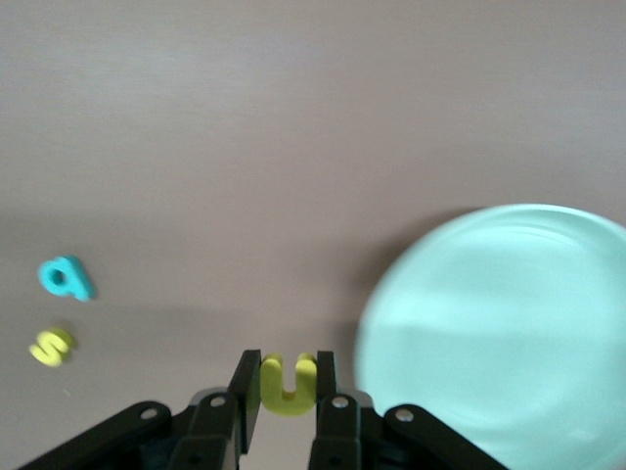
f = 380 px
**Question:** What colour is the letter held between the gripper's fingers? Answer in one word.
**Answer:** Yellow

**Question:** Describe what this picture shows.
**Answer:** A black gripper holds a yellow U-shaped letter beside a pale turquoise round dish, with a blue letter and a yellow S-shaped letter lying off to the left.

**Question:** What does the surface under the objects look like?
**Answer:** It is a plain, smooth, greyish-beige surface.

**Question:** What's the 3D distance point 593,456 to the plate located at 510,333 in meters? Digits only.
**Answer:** 0.097

